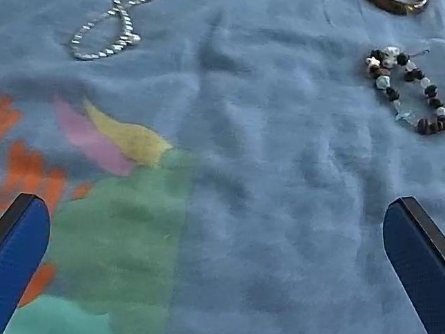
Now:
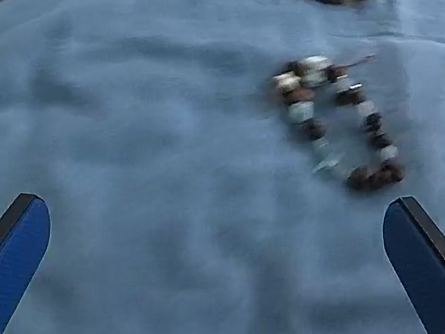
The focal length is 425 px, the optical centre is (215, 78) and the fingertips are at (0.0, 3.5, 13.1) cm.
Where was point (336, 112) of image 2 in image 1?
[405, 85]
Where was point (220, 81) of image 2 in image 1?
[329, 60]
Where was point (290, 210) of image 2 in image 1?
[381, 142]
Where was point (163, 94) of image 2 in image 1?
[293, 67]
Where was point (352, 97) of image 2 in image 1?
[416, 74]
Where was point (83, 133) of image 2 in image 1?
[240, 89]
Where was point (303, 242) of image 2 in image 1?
[390, 163]
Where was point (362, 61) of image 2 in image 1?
[421, 53]
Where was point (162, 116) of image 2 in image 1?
[294, 80]
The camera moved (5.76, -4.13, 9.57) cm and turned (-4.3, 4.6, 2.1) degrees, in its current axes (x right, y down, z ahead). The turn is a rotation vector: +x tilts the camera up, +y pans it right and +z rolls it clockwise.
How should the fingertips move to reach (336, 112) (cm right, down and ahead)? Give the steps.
In image 1: (405, 85)
Lens distortion: large, but it mostly cancels out here
Without the rotation = (405, 85) rotated by (4.3, -4.6, -2.1) degrees = (365, 47)
Disparity in y = 47 - 112 = -65 px
Pixels from centre = 47 - 78 = -31 px
Depth = (focal length · move down - pixels from centre · move ahead) / disparity = (425 · (-4.13) - (-31) · 9.57) / (-65) = (-1755.25 - (-296.67)) / (-65) = -1458.58 / (-65) = 22.4 cm
Right of the camera ≈ 6.6 cm
Down from the camera ≈ 1.8 cm
From the fingertips = (right, down, depth) - fingertips = (6.6, 1.8, 22.4) - (0.0, 3.5, 13.1) = (6.6, -1.7, 9.3) cm
Between the fingers? no
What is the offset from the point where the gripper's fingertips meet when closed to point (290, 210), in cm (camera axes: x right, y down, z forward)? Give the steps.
In image 1: (381, 142)
Lens distortion: large, but it mostly cancels out here
Without the rotation = (381, 142) rotated by (4.3, -4.6, -2.1) degrees = (343, 103)
Disparity in y = 103 - 210 = -107 px
Pixels from centre = 103 - 78 = 25 px
Depth = (focal length · move down - pixels from centre · move ahead) / disparity = (425 · (-4.13) - 25 · 9.57) / (-107) = (-1755.25 - 239.25) / (-107) = -1994.5 / (-107) = 18.6 cm
Right of the camera ≈ 3.4 cm
Down from the camera ≈ 6.0 cm
From the fingertips = (right, down, depth) - fingertips = (3.4, 6.0, 18.6) - (0.0, 3.5, 13.1) = (3.4, 2.5, 5.5) cm
Between the fingers? no
